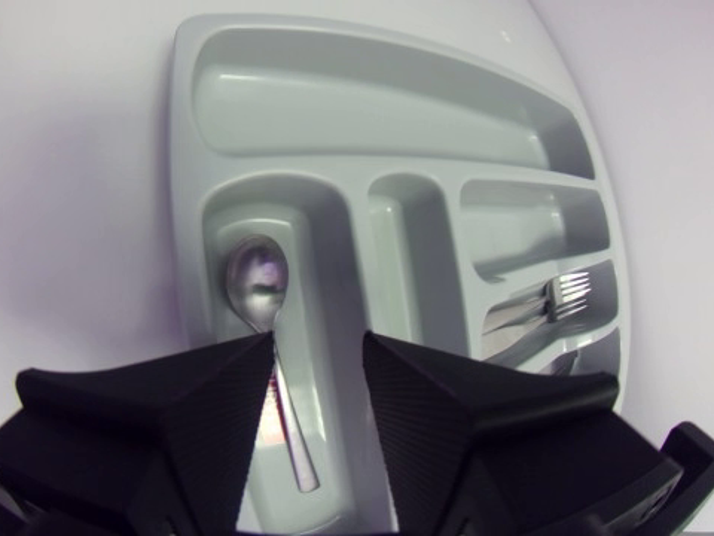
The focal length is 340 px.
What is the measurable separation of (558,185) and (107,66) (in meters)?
0.295

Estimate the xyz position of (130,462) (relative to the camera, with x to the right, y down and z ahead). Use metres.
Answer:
(-0.036, 0.033, 0.040)

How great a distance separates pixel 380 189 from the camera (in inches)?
6.03

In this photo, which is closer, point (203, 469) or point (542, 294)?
point (203, 469)

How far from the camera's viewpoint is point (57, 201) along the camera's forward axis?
104 mm

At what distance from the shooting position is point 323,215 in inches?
5.60

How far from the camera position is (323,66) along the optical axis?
0.163m

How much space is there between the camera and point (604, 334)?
0.238 metres

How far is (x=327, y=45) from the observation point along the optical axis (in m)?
0.148

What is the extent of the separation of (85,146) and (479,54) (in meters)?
0.358

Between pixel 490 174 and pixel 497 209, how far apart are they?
0.267 ft

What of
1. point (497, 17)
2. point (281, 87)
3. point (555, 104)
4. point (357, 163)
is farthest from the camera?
point (497, 17)

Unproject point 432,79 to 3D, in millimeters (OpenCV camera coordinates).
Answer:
(53, -123, 196)

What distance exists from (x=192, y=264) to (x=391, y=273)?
0.100m

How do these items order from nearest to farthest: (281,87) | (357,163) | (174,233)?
(174,233) < (357,163) < (281,87)

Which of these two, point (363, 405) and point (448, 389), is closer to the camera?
point (448, 389)

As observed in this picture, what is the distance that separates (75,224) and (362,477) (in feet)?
0.581

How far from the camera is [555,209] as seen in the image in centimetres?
28.7

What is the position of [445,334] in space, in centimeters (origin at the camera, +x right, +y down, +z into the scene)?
(4.3, 3.2, 16.0)

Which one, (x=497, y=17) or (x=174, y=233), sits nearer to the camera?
(x=174, y=233)

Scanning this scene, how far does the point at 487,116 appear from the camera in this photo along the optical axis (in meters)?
0.259

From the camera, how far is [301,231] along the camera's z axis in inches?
6.07

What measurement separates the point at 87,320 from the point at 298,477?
0.403 ft
